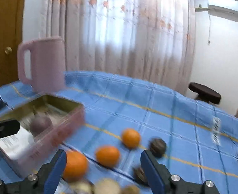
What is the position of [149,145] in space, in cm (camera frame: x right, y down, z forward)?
(6.3, 9.6, 24.5)

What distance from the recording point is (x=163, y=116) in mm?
357

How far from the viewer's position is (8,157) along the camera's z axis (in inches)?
4.39

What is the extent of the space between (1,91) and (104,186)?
1.732 ft

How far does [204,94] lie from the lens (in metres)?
1.653

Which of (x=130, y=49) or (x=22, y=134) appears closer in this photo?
(x=22, y=134)

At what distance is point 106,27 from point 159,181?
1306 millimetres

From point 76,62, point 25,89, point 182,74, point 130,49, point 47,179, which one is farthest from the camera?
point 182,74

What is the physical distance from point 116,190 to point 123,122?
19.5 cm

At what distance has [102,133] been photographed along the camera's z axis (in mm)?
263

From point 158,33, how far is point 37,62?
1.525 m

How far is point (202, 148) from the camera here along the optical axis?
0.244 m

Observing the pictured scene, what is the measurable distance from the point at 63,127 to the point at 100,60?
109.9 centimetres

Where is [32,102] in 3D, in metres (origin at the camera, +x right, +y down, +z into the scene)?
(-0.228, 0.008, 0.288)

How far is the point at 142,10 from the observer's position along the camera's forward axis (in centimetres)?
119.6

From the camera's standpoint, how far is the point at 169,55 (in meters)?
1.777

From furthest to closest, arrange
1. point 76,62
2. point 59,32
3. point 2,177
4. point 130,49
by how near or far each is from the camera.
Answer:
point 130,49, point 76,62, point 59,32, point 2,177

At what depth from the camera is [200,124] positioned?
32.4cm

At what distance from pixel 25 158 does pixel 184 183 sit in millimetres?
195

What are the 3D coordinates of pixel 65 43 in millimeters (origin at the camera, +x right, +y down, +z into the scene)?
(-435, -472, 963)

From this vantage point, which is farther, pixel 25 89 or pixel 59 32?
pixel 59 32

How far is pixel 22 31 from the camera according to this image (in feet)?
2.492

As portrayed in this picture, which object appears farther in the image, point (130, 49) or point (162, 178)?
point (130, 49)
